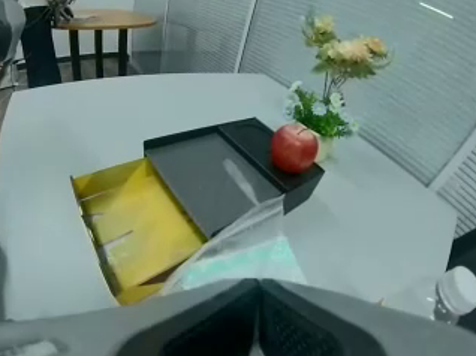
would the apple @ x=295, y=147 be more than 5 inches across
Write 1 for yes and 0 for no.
0
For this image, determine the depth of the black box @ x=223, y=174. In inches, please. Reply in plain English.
The black box @ x=223, y=174 sits 14.0 inches from the camera.
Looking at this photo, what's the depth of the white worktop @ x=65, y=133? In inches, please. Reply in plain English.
Seen from the camera, the white worktop @ x=65, y=133 lies at a depth of 15.6 inches.
